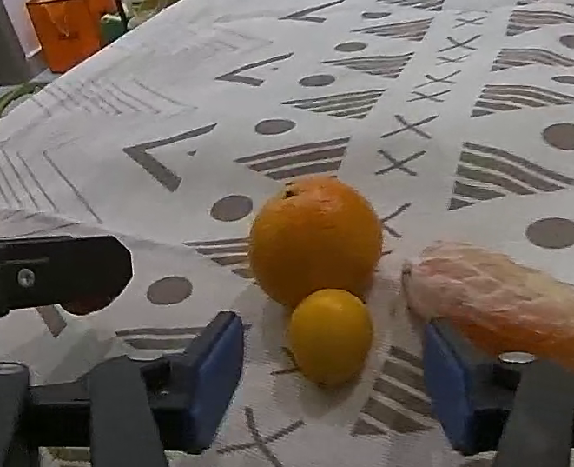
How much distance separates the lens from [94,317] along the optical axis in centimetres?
23.1

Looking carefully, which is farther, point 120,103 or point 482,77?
point 120,103

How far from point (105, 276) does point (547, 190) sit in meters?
0.152

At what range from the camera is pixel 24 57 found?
2578mm

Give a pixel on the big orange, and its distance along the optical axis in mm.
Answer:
(315, 240), 192 mm

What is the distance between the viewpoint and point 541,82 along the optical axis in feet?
0.867

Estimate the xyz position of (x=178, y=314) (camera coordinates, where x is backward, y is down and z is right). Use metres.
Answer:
(-0.222, 0.028, -0.038)

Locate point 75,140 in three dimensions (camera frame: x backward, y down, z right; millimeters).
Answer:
(-342, -49, -117)

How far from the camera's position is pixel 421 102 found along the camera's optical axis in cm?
27.3

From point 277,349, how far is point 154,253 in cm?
7.7

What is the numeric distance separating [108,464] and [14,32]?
9.378ft

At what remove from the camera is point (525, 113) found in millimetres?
245

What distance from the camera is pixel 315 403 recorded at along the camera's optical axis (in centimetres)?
17.9

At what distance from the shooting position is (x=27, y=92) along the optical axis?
2469 millimetres

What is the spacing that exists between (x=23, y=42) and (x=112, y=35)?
649mm

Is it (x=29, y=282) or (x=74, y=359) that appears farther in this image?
(x=74, y=359)

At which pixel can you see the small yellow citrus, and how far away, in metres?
(331, 336), 0.175 metres

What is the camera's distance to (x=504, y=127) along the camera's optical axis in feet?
0.795

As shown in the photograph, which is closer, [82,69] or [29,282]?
[29,282]
